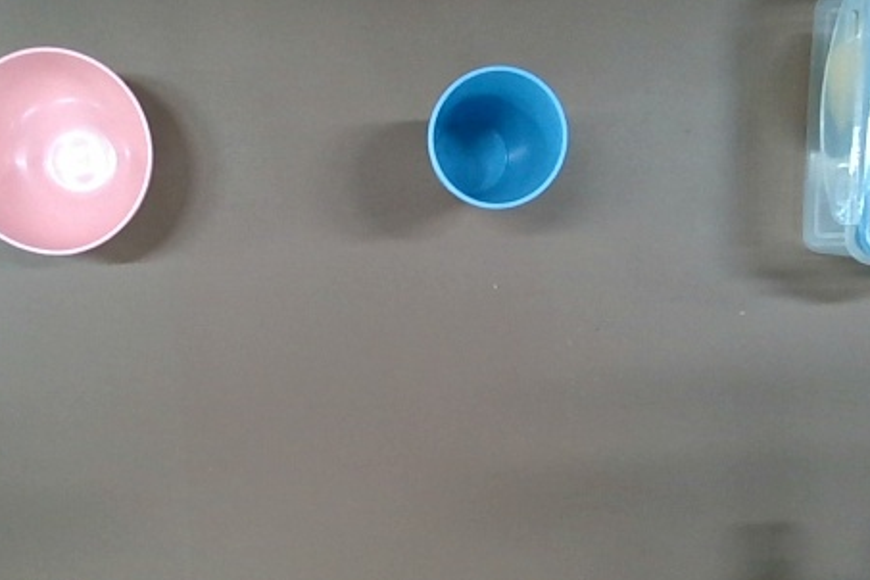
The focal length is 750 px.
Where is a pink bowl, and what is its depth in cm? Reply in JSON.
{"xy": [50, 135], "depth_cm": 52.8}
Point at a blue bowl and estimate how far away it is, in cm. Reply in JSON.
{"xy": [498, 129], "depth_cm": 52.8}
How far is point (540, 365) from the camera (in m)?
0.565
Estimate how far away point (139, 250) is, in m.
0.554
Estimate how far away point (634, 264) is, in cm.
55.5
